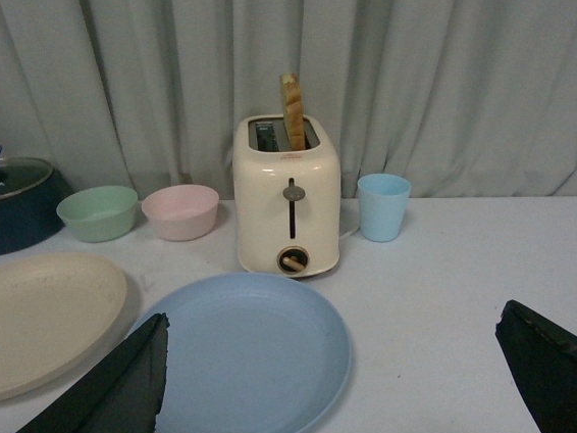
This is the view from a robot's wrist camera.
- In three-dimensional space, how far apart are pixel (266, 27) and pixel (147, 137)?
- 0.261 meters
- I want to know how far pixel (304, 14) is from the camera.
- 0.552 meters
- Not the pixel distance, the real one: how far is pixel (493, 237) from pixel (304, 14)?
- 0.430 meters
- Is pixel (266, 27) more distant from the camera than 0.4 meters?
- yes
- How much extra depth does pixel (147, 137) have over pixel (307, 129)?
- 0.090 meters
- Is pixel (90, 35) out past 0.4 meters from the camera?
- yes
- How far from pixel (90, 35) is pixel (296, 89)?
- 0.334 meters
